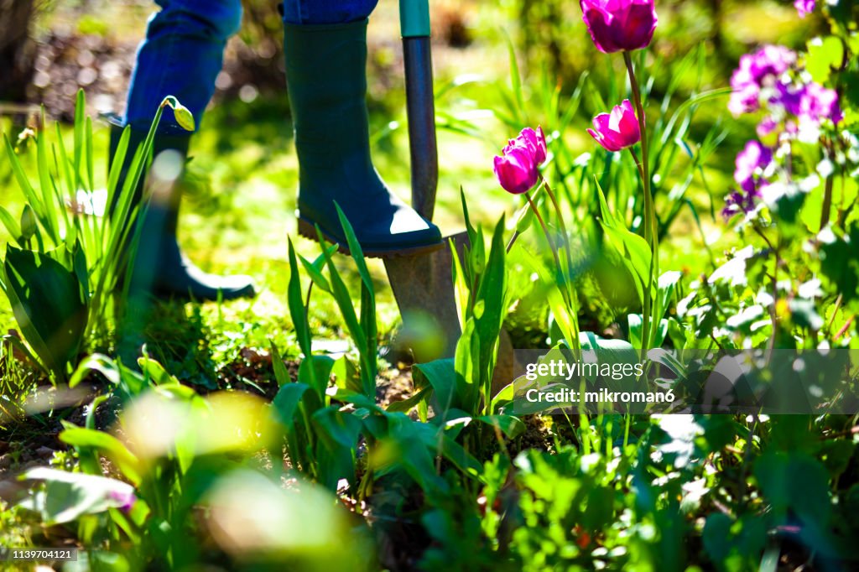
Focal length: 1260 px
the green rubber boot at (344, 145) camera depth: 1893 mm
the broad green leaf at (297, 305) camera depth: 1481 mm
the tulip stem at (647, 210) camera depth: 1505 mm
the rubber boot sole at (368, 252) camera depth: 1809 mm
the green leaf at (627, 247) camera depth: 1517 mm
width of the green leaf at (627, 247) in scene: 35 mm
